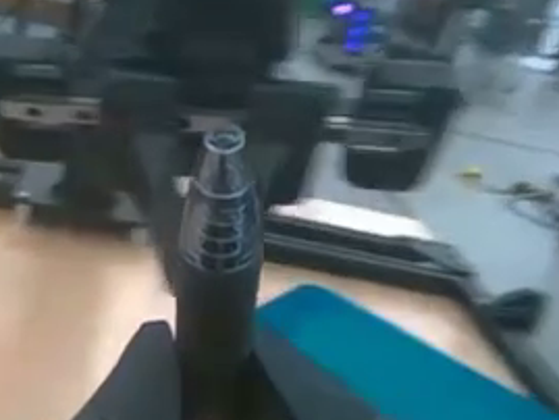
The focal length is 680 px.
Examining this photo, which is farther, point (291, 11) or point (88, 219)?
point (88, 219)

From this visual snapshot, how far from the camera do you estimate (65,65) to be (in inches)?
10.03

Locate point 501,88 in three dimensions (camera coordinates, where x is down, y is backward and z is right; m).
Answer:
(-0.841, -5.223, 1.507)

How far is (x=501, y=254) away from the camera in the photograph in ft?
11.05

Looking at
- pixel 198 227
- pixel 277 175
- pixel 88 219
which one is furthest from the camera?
pixel 88 219

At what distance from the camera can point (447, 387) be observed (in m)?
0.44

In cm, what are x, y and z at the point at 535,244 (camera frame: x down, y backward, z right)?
(17.8, -365.3, 122.2)

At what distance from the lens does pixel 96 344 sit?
0.44 meters

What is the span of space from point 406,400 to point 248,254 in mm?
391

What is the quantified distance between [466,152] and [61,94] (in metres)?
4.47

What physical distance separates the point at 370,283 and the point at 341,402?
23.31 inches

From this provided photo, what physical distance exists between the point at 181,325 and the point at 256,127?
173 millimetres

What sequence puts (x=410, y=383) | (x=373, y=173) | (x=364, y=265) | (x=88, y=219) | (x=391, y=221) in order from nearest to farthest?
(x=373, y=173), (x=410, y=383), (x=88, y=219), (x=364, y=265), (x=391, y=221)

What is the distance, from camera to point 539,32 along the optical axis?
5.05 metres

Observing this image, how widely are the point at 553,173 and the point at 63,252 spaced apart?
440.6 cm

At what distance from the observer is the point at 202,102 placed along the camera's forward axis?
272mm

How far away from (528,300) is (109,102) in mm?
497

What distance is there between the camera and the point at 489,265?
3217 mm

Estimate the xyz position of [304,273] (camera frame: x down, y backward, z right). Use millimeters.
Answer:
(59, -645, 20)

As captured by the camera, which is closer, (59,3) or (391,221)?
(391,221)

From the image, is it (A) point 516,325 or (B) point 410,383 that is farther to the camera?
(A) point 516,325

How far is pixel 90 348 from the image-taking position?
0.44 m

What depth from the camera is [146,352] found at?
0.290 feet
